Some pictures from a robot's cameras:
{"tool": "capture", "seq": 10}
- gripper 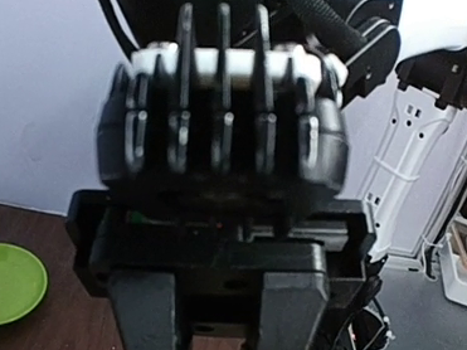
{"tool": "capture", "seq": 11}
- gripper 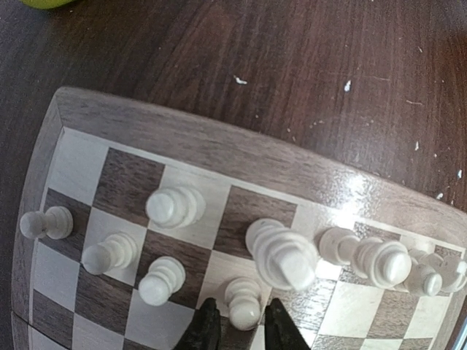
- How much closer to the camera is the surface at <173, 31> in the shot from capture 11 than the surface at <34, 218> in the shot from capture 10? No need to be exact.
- 49 centimeters
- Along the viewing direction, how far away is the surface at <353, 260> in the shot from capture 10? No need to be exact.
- Approximately 14 centimeters
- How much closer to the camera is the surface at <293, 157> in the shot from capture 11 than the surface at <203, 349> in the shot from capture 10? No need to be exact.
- 37 centimeters
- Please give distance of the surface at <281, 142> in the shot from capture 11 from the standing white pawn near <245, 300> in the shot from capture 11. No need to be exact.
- Approximately 7 centimeters
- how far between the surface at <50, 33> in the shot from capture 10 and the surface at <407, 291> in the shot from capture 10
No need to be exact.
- Approximately 71 centimeters
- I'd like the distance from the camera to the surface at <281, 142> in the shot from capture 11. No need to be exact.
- Approximately 11 centimeters
